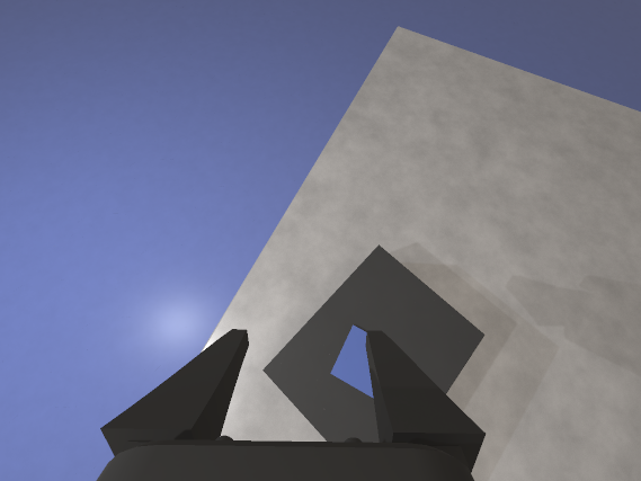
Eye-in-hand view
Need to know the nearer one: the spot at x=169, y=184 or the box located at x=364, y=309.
the box located at x=364, y=309

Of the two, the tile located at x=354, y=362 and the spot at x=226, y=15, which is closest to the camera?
the tile located at x=354, y=362

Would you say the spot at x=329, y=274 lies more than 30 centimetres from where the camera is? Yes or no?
yes

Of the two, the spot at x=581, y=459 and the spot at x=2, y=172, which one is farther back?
the spot at x=2, y=172

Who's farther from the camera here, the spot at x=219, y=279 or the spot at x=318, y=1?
the spot at x=318, y=1

